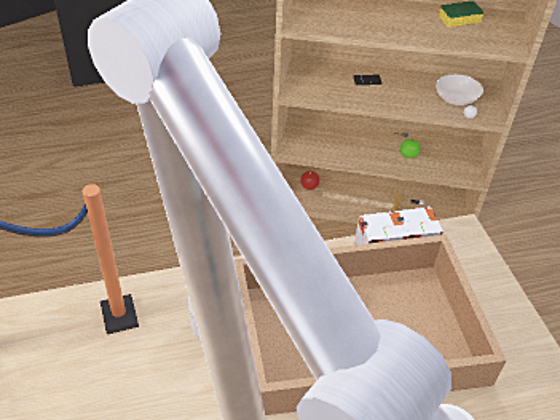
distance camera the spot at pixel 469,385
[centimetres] 112 cm
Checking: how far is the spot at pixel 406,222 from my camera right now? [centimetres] 128 cm
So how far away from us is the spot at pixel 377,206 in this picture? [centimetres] 256 cm
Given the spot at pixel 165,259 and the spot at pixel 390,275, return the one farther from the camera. the spot at pixel 165,259
